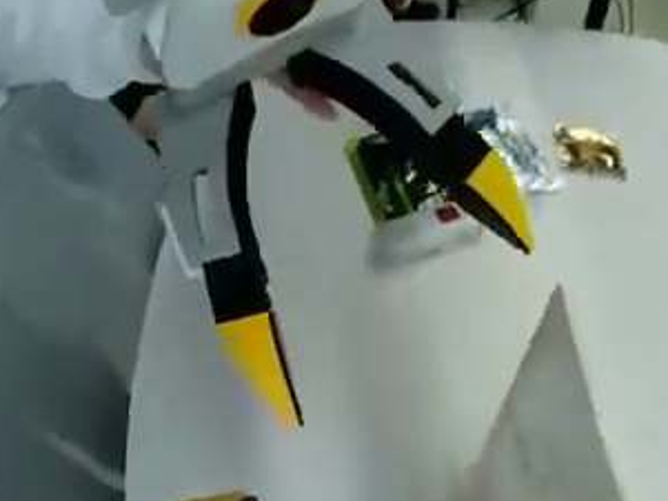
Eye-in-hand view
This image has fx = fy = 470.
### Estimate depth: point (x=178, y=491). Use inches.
about 10.5 inches

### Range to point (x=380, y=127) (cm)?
about 19.3 centimeters

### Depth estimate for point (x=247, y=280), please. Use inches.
about 6.9 inches

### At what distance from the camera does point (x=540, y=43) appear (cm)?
about 51.2 centimeters

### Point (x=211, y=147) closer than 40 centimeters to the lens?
yes

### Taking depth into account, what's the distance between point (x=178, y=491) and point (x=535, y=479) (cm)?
about 24.3 centimeters

